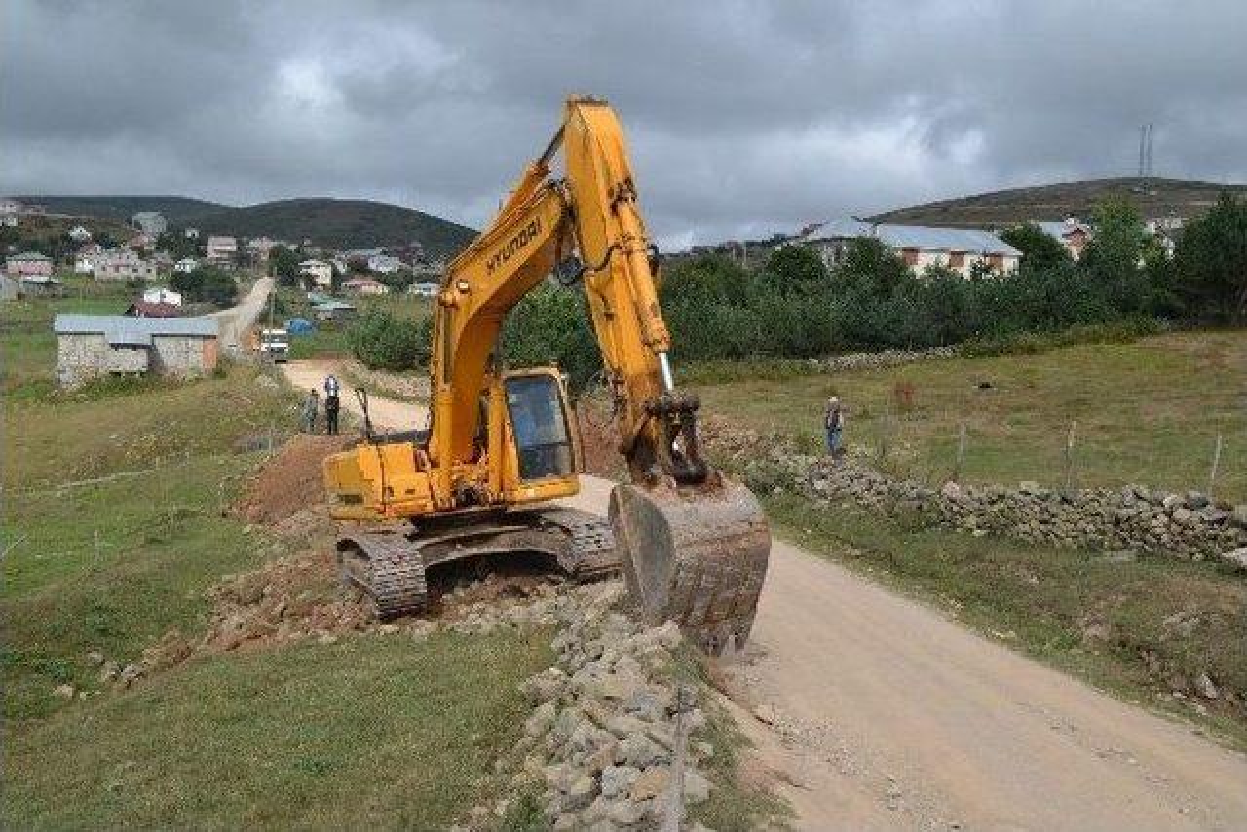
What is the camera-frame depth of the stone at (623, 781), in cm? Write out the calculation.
Edges: (601, 775), (640, 775)
True size across the view: about 26.0 cm
Size in the image = 640 - 601 = 39 px
Focal length: about 1210 px
Depth = focal length * true size / size in the image = 1210 * 26.0 / 39 = 806.7 cm
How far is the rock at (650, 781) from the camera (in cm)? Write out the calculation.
Edges: (629, 788), (666, 787)
True size across the view: about 24.1 cm
Size in the image = sqrt((666 - 629)^2 + (788 - 787)^2) = 37 px
Depth = focal length * true size / size in the image = 1210 * 24.1 / 37 = 788.1 cm
